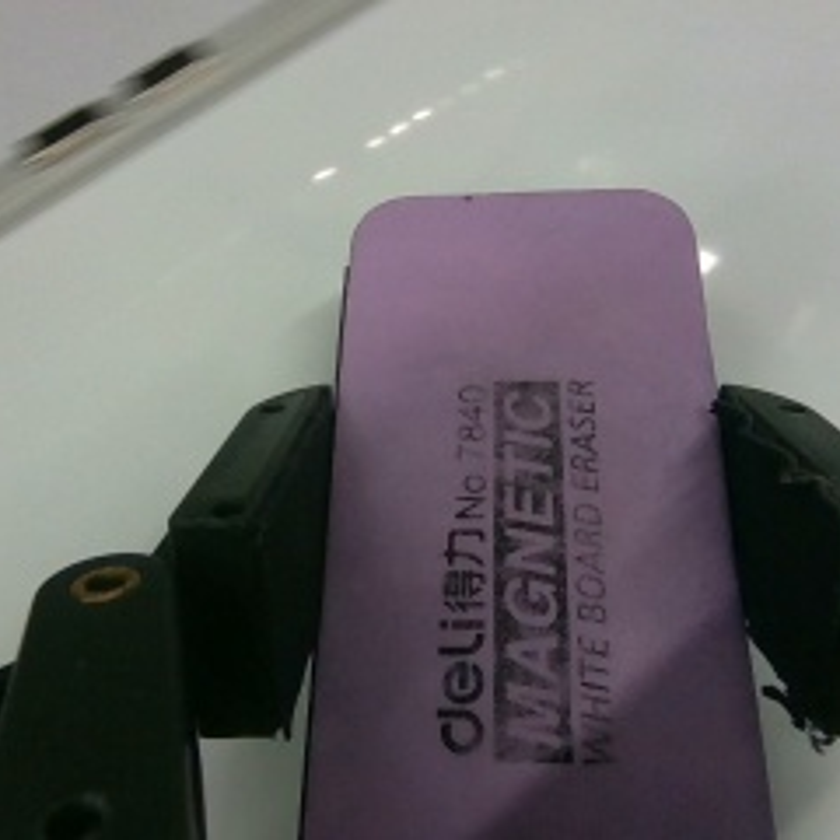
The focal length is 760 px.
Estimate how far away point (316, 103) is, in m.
0.166
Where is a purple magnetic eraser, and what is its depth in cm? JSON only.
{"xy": [537, 691], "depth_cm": 7.8}
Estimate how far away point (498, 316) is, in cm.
9.7
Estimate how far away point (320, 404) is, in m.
0.092
